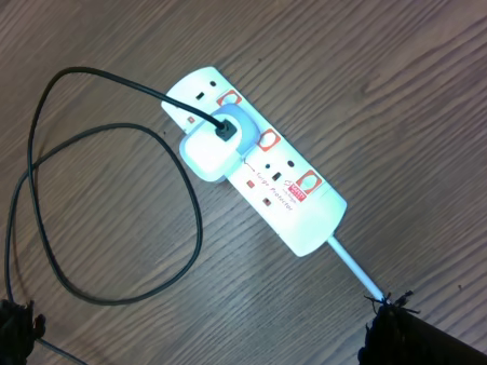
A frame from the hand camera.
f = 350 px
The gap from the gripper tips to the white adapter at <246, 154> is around 23 centimetres.
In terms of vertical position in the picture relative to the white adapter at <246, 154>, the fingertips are further down.
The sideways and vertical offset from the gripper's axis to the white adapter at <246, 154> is 4 centimetres right and 3 centimetres down.
